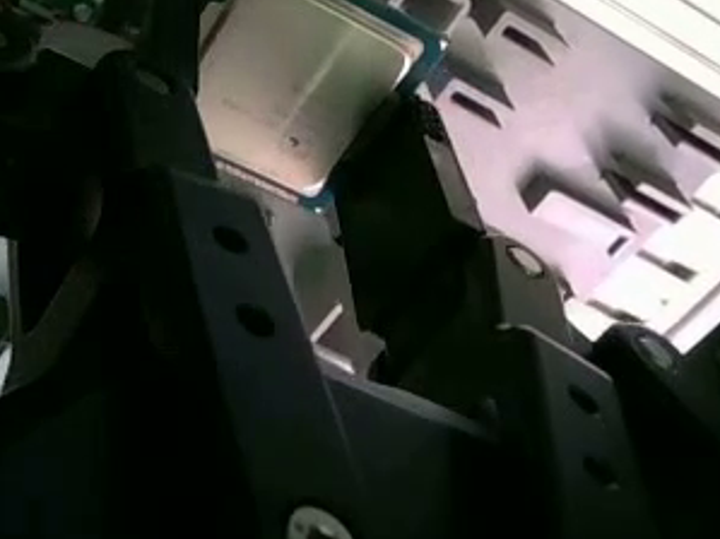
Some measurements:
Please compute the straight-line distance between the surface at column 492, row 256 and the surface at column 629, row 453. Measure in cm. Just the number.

3.4

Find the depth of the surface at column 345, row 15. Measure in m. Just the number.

0.136

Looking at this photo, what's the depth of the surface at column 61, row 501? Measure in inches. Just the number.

2.7

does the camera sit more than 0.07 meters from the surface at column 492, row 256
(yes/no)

yes

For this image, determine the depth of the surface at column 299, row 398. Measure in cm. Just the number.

7.7

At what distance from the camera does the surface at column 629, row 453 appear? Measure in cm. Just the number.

9.7

